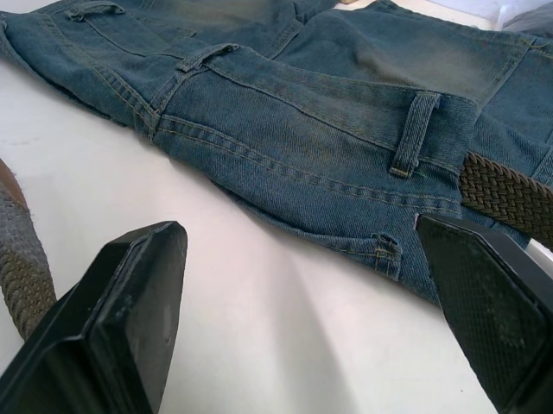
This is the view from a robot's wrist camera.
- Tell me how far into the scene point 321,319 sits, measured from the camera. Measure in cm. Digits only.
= 15.9
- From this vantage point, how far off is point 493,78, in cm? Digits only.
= 32.8
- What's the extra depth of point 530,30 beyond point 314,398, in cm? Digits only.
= 22.8
